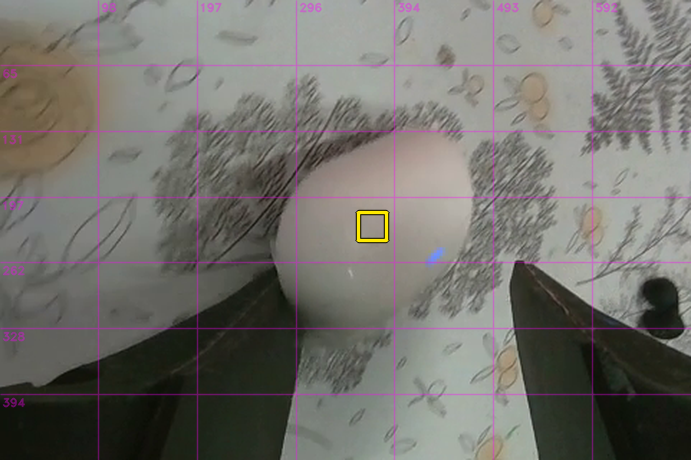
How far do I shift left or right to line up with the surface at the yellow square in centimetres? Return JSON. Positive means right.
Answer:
{"right_cm": -0.8}
